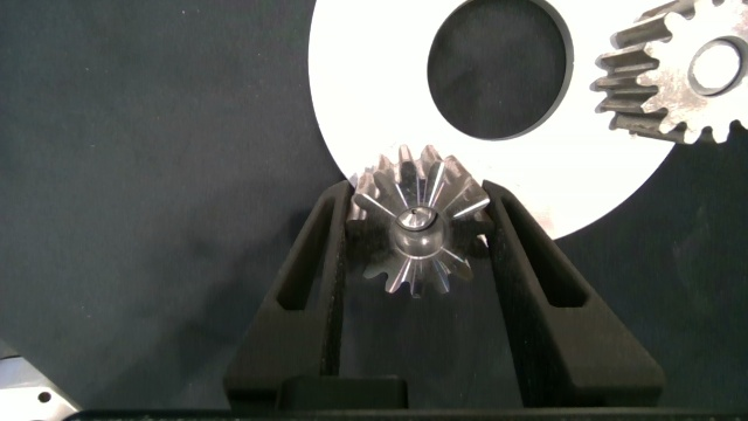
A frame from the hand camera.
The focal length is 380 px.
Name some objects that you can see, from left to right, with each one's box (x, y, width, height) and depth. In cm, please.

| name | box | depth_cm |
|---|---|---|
| white ring | [309, 0, 363, 239] | 14.2 |
| metal spur gear | [349, 146, 141, 151] | 10.1 |

